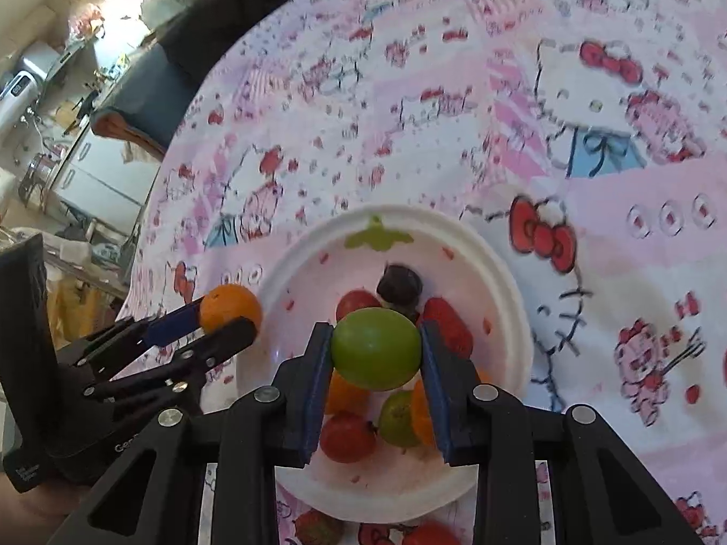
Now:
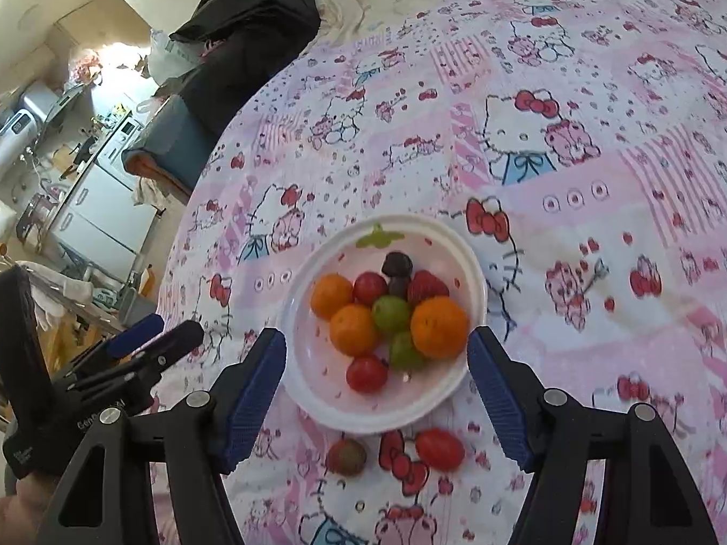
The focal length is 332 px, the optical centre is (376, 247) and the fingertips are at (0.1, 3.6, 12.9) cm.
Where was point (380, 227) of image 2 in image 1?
[379, 220]
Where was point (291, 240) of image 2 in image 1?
[262, 225]
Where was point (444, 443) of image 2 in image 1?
[440, 543]
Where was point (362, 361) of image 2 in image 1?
[342, 420]
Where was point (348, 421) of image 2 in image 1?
[320, 495]
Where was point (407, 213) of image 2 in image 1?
[420, 205]
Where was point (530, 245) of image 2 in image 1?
[604, 286]
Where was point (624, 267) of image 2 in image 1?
[721, 341]
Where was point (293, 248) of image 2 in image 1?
[265, 238]
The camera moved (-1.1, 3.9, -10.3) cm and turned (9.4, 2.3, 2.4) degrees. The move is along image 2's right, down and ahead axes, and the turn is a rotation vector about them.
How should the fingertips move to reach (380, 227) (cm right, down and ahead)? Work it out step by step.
Match in image 1: (379, 220)
Lens distortion: small
Without the rotation = (379, 220) rotated by (-9.4, -2.3, -2.4) degrees = (366, 275)
Parallax in y = 275 − 227 = 48 px
Pixels from centre = 275 − 247 = 28 px
Depth = (focal length × move down − pixels from centre × move ahead) ÷ parallax = (332 × 3.9 − 28 × (-10.3)) ÷ 48 = (1294.8 − (-288.4)) ÷ 48 = 1583.2 ÷ 48 = 33.0 cm
Right of the camera = (x − centre x) × depth ÷ focal length = (380 − 376) × 33.0 ÷ 332 = 0.4 cm
Down from the camera = (y − centre y) × depth ÷ focal length = (227 − 247) × 33.0 ÷ 332 = -2.0 cm
Offset = (right, down, depth) − fingertips = (0.4, -2.0, 33.0) − (0.1, 3.6, 12.9) = (0.3, -5.6, 20.1) cm
Between the fingers? no
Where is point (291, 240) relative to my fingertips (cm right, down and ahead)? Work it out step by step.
Match in image 1: (262, 225)
Lens distortion: small
Without the rotation = (262, 225) rotated by (-9.4, -2.3, -2.4) degrees = (247, 285)
Parallax in y = 285 − 240 = 45 px
Pixels from centre = 285 − 247 = 38 px
Depth = (focal length × move down − pixels from centre × move ahead) ÷ parallax = (332 × 3.9 − 38 × (-10.3)) ÷ 45 = (1294.8 − (-391.4)) ÷ 45 = 1686.2 ÷ 45 = 37.5 cm
Right of the camera ≈ -9.9 cm
Down from the camera ≈ -0.9 cm
Offset = (right, down, depth) − fingertips = (-9.9, -0.9, 37.5) − (0.1, 3.6, 12.9) = (-10.0, -4.5, 24.6) cm
Between the fingers? no
